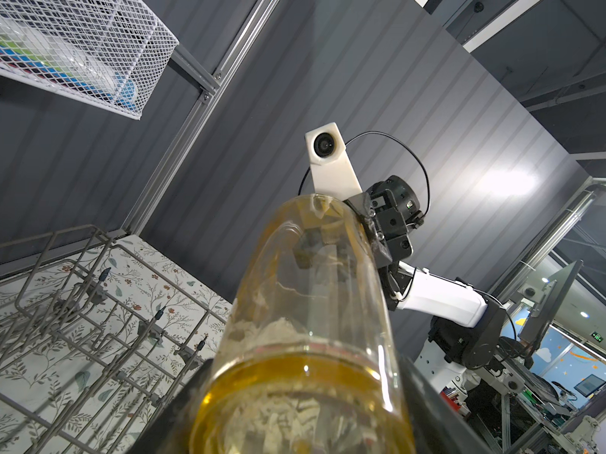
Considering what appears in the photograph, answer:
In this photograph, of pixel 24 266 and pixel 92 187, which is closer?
pixel 24 266

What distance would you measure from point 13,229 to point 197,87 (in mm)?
455

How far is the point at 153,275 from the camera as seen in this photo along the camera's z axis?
25.43 inches

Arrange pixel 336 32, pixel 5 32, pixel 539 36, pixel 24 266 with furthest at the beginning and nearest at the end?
pixel 539 36
pixel 336 32
pixel 24 266
pixel 5 32

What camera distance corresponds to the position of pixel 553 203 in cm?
74.2

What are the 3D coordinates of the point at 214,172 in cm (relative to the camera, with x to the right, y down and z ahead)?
(-25.7, -14.9, 74.2)

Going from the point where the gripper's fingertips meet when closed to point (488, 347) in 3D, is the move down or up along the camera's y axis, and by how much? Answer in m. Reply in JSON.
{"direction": "down", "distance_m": 0.139}

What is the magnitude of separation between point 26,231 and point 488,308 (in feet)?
2.631

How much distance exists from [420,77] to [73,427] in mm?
941

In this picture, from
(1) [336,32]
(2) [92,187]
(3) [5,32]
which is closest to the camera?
(3) [5,32]

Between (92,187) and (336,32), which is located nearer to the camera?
(92,187)

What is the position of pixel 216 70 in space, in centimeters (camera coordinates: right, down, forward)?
(-22.8, -38.6, 67.1)

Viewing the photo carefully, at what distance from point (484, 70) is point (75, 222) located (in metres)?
1.060

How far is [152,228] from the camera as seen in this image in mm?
776

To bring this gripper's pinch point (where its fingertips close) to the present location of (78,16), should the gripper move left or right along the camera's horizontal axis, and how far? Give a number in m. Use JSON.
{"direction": "left", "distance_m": 0.206}

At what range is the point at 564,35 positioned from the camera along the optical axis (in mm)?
2292

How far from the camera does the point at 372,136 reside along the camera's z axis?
71.5 cm

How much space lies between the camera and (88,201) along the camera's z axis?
1.807 feet

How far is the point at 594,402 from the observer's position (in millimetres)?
2251

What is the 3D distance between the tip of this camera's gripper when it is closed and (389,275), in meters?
0.251

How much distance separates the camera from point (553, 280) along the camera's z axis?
2.354 ft

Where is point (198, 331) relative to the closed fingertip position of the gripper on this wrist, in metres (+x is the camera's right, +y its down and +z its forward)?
(-0.245, 0.179, 0.503)

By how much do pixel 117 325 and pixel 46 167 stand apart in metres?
0.280

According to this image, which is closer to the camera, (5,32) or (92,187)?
(5,32)

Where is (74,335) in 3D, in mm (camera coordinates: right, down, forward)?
(-372, 165, 417)

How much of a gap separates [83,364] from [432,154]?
871 mm

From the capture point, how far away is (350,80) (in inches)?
27.13
